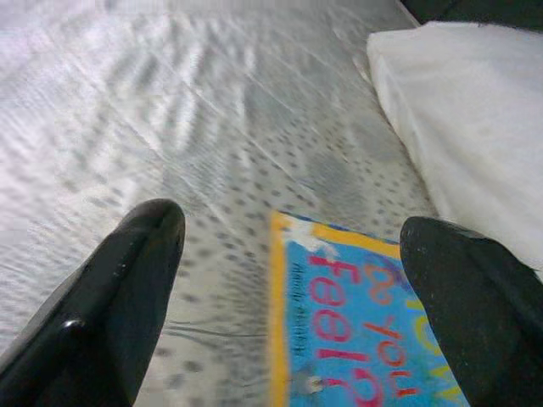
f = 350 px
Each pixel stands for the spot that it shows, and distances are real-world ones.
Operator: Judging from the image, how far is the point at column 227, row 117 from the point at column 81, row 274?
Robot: 12.8 inches.
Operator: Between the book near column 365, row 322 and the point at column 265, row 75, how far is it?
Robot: 14.1 inches.
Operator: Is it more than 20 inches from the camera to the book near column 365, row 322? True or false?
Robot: False.
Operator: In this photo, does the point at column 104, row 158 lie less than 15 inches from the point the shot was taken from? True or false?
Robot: True.
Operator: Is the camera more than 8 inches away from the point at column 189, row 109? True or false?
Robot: True.
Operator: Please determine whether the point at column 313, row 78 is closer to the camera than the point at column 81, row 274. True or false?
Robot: False.
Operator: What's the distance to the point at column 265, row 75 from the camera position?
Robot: 18.6 inches.
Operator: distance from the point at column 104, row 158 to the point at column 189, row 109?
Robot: 4.5 inches.
